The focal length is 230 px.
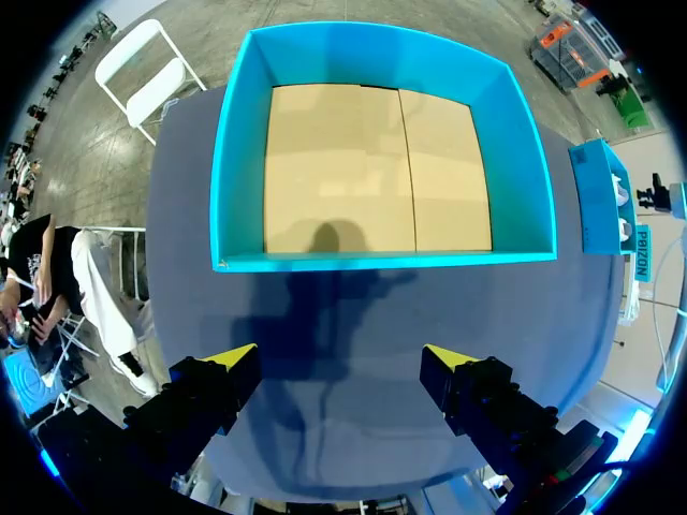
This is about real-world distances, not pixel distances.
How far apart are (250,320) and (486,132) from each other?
0.491 m

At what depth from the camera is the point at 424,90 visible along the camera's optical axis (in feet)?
0.949

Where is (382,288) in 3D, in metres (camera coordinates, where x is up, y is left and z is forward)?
(-0.036, -0.058, 0.316)

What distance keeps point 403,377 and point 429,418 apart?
0.134 meters

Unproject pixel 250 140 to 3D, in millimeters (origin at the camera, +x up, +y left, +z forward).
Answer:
(145, 108, 225)

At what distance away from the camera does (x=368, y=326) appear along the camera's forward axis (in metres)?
0.318

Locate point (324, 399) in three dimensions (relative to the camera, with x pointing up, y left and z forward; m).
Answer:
(-0.223, 0.028, 0.322)

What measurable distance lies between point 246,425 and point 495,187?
23.97 inches

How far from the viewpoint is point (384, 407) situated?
0.329 metres

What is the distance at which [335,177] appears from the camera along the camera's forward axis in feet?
0.986

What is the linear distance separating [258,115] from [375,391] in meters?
0.445

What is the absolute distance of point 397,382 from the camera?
32.7 centimetres

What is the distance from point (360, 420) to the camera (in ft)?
1.079

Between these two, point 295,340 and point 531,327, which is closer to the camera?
point 295,340

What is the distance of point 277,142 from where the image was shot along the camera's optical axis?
291 millimetres

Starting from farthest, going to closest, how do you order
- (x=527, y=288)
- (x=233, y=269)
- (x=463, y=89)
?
1. (x=527, y=288)
2. (x=463, y=89)
3. (x=233, y=269)

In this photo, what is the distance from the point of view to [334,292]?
312mm

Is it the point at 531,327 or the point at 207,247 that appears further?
the point at 531,327

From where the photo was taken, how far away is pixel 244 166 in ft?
0.701

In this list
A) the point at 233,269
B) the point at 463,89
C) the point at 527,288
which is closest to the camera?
the point at 233,269

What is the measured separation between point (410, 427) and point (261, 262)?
1.334ft

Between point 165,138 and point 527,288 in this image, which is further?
point 527,288

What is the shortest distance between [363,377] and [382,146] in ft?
1.159
